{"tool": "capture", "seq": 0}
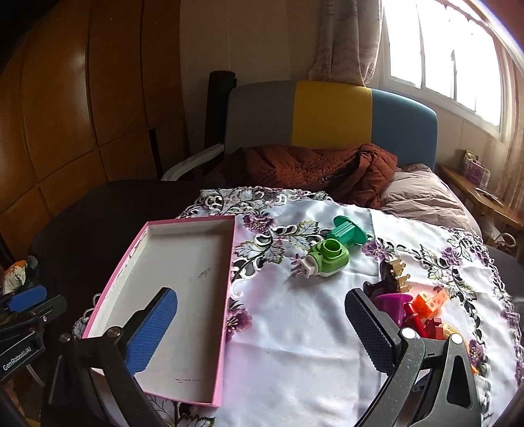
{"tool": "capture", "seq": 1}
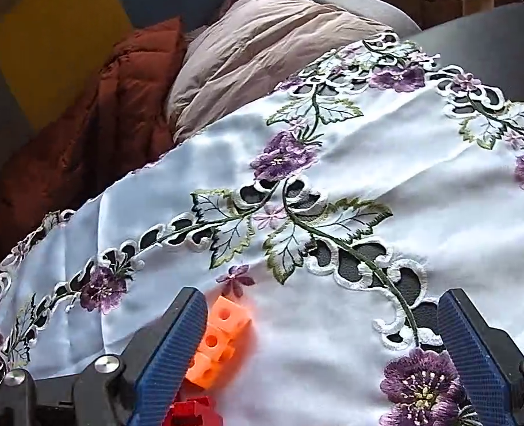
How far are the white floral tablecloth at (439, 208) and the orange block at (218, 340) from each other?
Close to 17.1 cm.

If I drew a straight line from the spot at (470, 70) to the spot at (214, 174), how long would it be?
The distance is about 28.3 cm.

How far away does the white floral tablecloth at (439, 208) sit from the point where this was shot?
That's 22.0 cm.

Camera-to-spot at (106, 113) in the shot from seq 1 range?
That's 56.9 cm.

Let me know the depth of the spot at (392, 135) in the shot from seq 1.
Around 28.1 cm.

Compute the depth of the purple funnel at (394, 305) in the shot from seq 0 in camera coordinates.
It's about 19.7 cm away.

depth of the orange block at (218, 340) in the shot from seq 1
Approximately 21.1 cm.

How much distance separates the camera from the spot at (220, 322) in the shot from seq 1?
Depth: 21.6 cm.

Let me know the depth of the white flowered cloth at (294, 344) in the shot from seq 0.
It's about 19.9 cm away.

